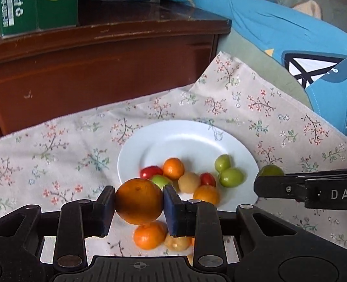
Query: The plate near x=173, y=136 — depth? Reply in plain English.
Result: Along the camera's viewing axis, the plate near x=173, y=136 is 15.5 in out.
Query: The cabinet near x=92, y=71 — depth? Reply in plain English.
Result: Along the camera's viewing axis, the cabinet near x=92, y=71 is 14.4 in out.
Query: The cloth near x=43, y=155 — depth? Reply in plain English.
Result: Along the camera's viewing axis, the cloth near x=43, y=155 is 12.8 in out.
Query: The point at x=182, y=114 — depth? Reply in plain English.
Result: Along the camera's viewing axis, the point at x=182, y=114 is 18.0 in out.
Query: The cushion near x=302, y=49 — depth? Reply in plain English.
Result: Along the camera's viewing axis, the cushion near x=302, y=49 is 13.6 in out.
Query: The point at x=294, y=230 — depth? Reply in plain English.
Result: Along the camera's viewing axis, the point at x=294, y=230 is 3.0 in out.
